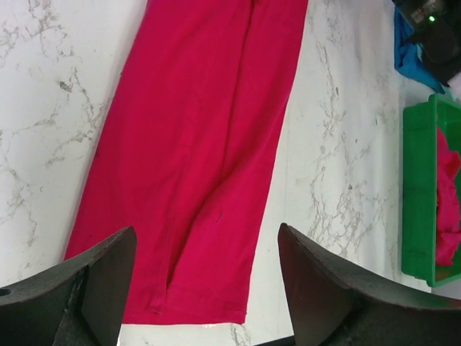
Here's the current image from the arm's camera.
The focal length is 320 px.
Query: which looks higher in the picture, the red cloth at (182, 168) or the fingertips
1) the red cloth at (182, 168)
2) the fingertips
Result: 1)
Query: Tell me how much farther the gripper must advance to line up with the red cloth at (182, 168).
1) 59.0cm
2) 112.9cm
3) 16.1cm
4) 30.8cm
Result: 3)
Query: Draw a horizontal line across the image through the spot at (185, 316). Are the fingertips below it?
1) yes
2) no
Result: 2)
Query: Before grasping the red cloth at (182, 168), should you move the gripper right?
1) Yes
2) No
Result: 2)
